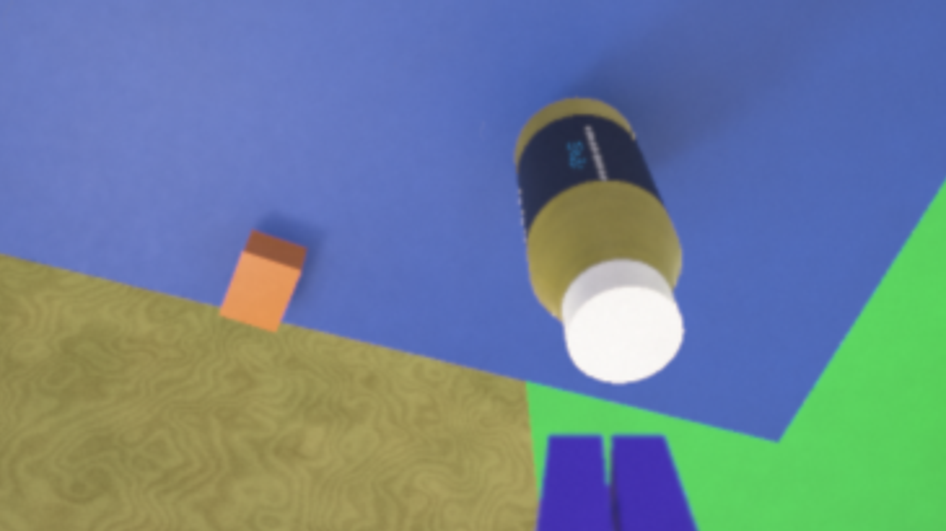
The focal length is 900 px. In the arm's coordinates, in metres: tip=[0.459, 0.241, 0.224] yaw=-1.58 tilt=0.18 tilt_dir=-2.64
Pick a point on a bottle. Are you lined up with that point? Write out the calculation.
Bottle: pixel (599, 239)
Where the gripper would land: (524, 64)
Error right in the image ~ 0.015 m
Error up in the image ~ -0.019 m
Image right, in the arm's axes = (cos(yaw), sin(yaw)) = (cos(-1.58), sin(-1.58)) = (-0.009, -1.000)
Image up, in the arm's axes = (-sin(yaw), cos(yaw)) = (1.000, -0.009)
Move = error right * image right + error up * image up = 0.015 * (-0.009, -1.000) + (-0.019) * (1.000, -0.009) = (-0.019, -0.015) m
Target = tip + move = (0.459, 0.241) + (-0.019, -0.015) = (0.440, 0.226) m
Length of the move = sqrt((-0.019)**2 + (-0.015)**2) = 0.024 m
Lined up (within 0.02 m)? 0.024 >= 0.02, so no
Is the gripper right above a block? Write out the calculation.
Block: pixel (263, 281)
Where the gripper would land: (524, 64)
Error right in the image ~ -0.095 m
Error up in the image ~ -0.074 m
Image right, in the arm's axes = (cos(yaw), sin(yaw)) = (cos(-1.58), sin(-1.58)) = (-0.009, -1.000)
Image up, in the arm's axes = (-sin(yaw), cos(yaw)) = (1.000, -0.009)
Move = error right * image right + error up * image up = -0.095 * (-0.009, -1.000) + (-0.074) * (1.000, -0.009) = (-0.073, 0.096) m
Target = tip + move = (0.459, 0.241) + (-0.073, 0.096) = (0.386, 0.337) m
Length of the move = sqrt((-0.073)**2 + 0.096**2) = 0.121 m
Lined up (within 0.02 m)? 0.121 >= 0.02, so no
